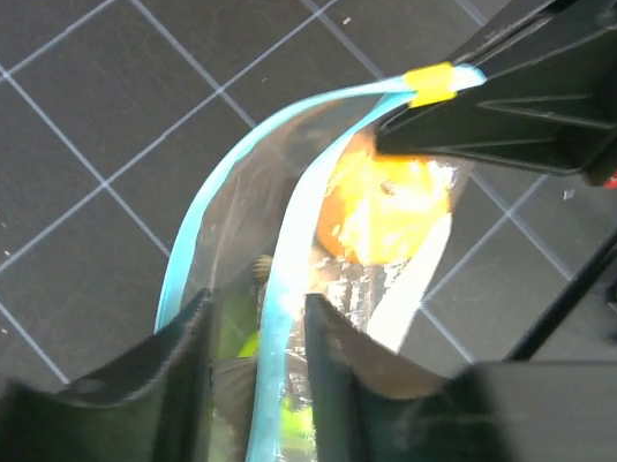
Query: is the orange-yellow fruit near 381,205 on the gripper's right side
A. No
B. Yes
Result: B
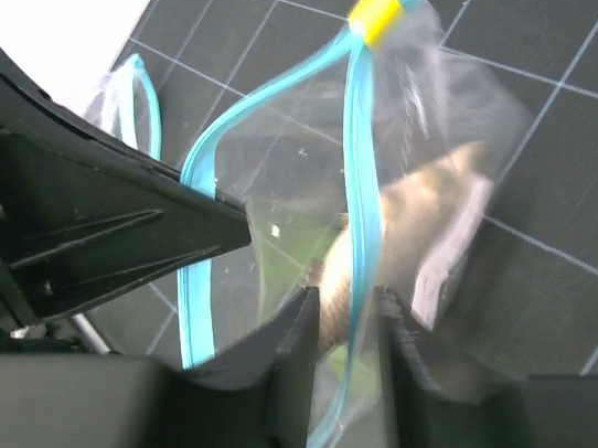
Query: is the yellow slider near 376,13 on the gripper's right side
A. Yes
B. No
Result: A
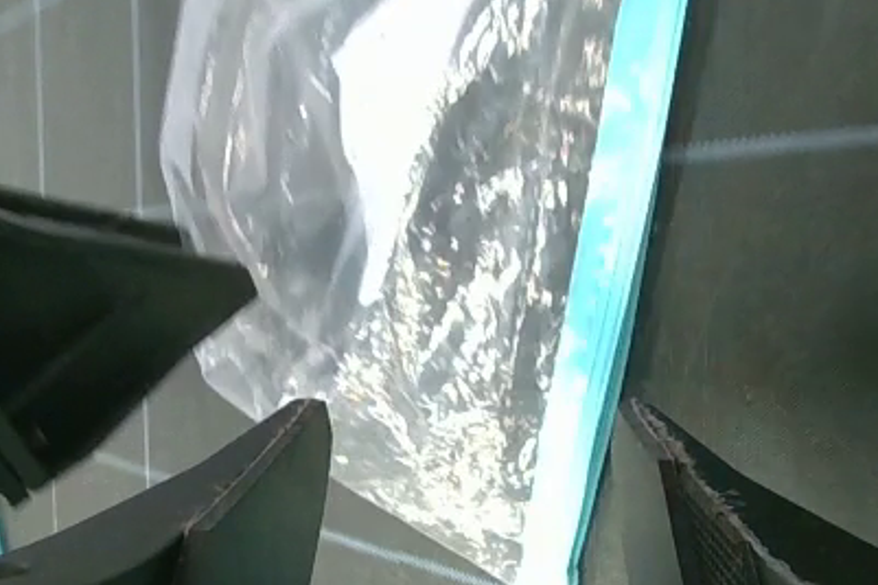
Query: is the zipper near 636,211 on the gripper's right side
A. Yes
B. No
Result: A
